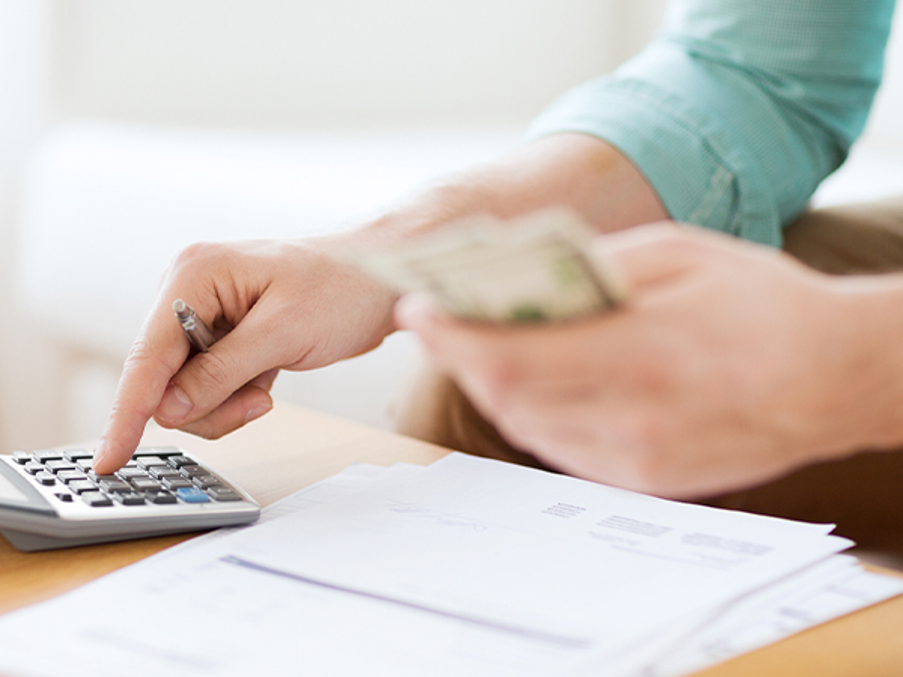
As for the us dollar bill at column 501, row 270 and the calculator at column 79, row 494, the farther away is the calculator.
As far as I can tell, the spot at column 187, row 415 is 841 millimetres from the camera.
The z-distance from the camera to the spot at column 234, row 554 is 746 millimetres.
In the real scene, the us dollar bill at column 501, row 270 and the calculator at column 79, row 494 are separated by 265 millimetres, point to point.
Measured from the camera, the spot at column 446, row 345 is 619 millimetres away.
